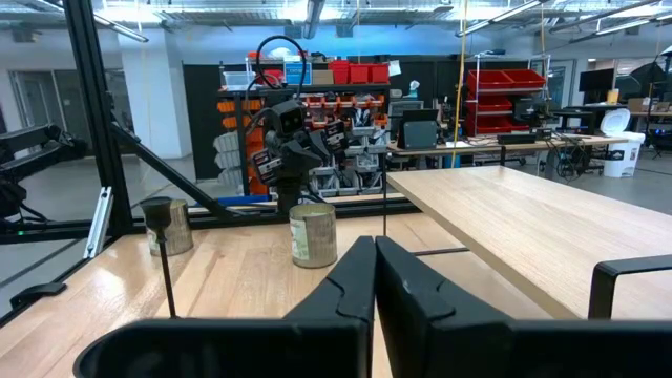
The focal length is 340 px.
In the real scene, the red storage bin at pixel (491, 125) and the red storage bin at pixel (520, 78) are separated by eighty-six centimetres, point to point.
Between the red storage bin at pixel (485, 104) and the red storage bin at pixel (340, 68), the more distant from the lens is the red storage bin at pixel (485, 104).
